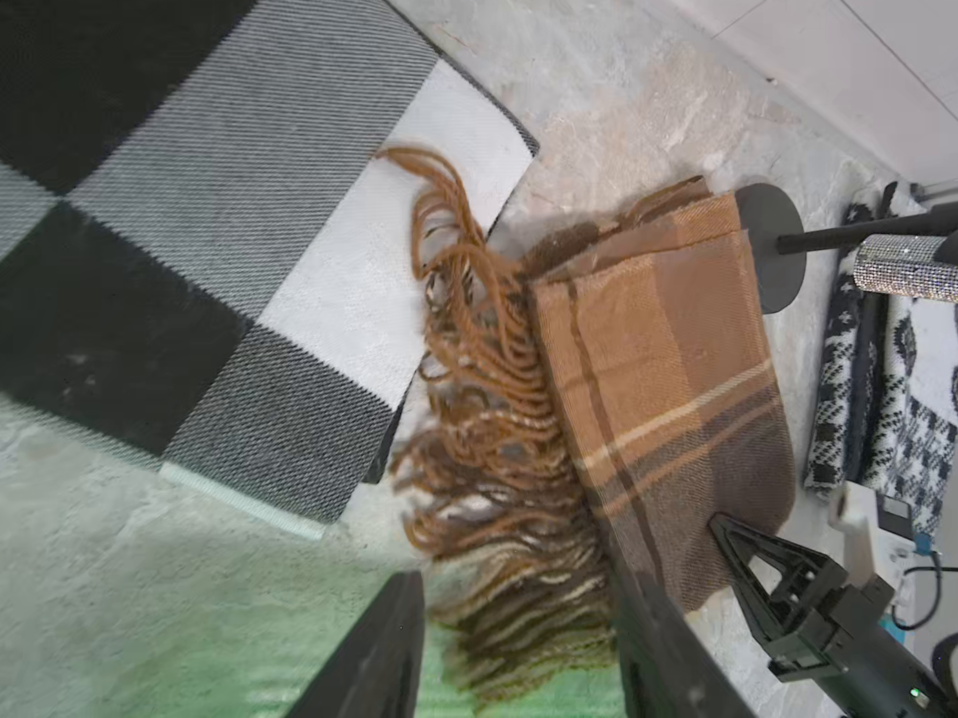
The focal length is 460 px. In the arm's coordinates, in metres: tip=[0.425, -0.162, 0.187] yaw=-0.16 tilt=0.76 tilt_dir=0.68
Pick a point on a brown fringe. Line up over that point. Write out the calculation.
Brown fringe: at (495, 450)
Spot straight below the gripper: (364, 447)
Offset right in the picture: about 0.077 m
Offset up in the picture: about -0.013 m
Picture right, in the arm's axes = (cos(yaw), sin(yaw)) = (cos(-0.16), sin(-0.16)) = (0.987, -0.159)
Picture up, in the arm's axes = (-sin(yaw), cos(yaw)) = (0.159, 0.987)
Move = offset right * picture right + offset up * picture up = 0.077 * (0.987, -0.159) + (-0.013) * (0.159, 0.987) = (0.074, -0.025) m
Target = tip + move = (0.425, -0.162) + (0.074, -0.025) = (0.499, -0.187) m
Length of the move = sqrt(0.074^2 + (-0.025)^2) = 0.078 m
Lined up before the move (within 0.02 m)? 0.078 >= 0.02, so no
